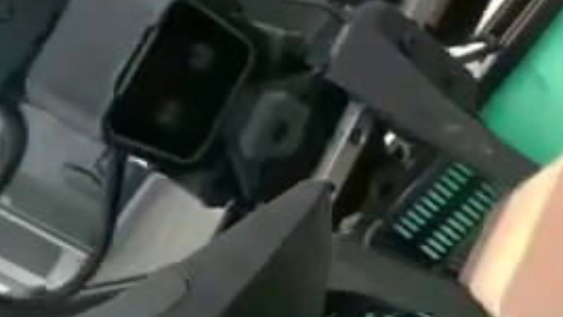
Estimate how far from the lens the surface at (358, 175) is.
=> 21.7 cm
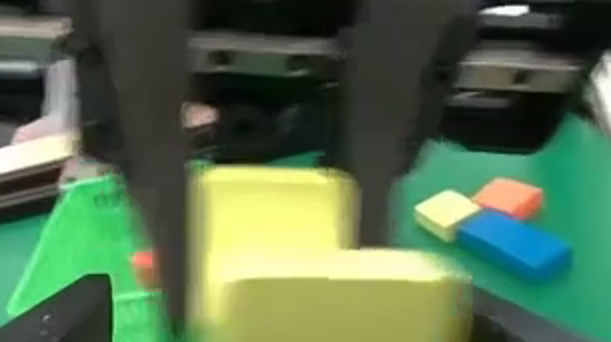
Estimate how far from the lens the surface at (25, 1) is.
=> 15.6 cm
